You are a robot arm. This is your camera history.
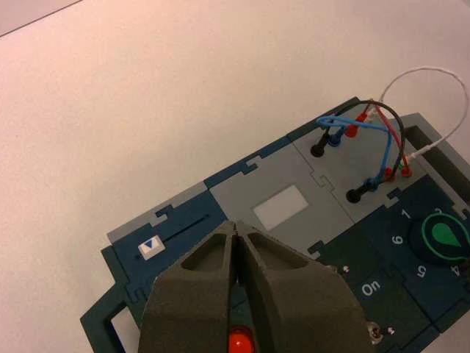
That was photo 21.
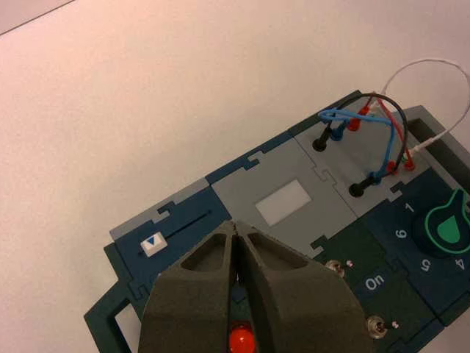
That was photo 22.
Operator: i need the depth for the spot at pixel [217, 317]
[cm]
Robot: 7.0
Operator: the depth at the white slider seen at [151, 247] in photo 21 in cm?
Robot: 26.5
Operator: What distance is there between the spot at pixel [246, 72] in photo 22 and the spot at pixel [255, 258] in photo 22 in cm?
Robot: 39.5
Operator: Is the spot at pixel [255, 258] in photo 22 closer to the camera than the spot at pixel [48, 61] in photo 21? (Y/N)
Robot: Y
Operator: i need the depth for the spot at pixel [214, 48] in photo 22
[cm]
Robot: 46.6
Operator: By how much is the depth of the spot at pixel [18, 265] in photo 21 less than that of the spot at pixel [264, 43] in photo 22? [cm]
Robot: 15.0
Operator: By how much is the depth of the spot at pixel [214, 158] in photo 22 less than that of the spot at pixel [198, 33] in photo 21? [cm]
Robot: 8.2
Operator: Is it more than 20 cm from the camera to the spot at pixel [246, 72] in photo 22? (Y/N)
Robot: Y
